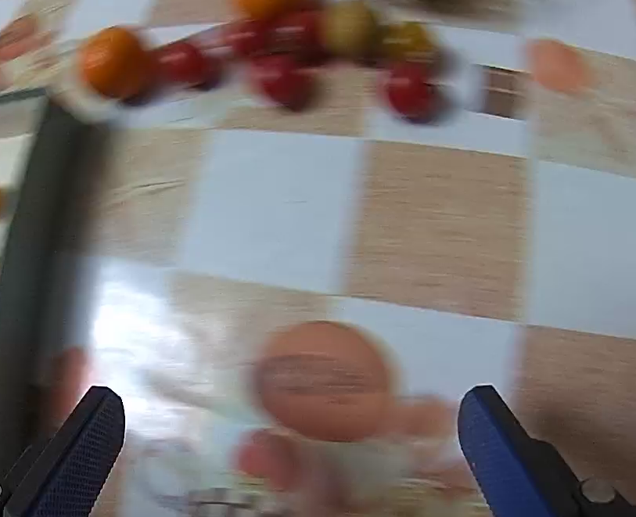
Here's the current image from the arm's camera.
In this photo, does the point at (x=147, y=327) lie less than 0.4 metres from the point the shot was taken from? yes
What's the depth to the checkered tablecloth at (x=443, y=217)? Looks like 0.172 metres.
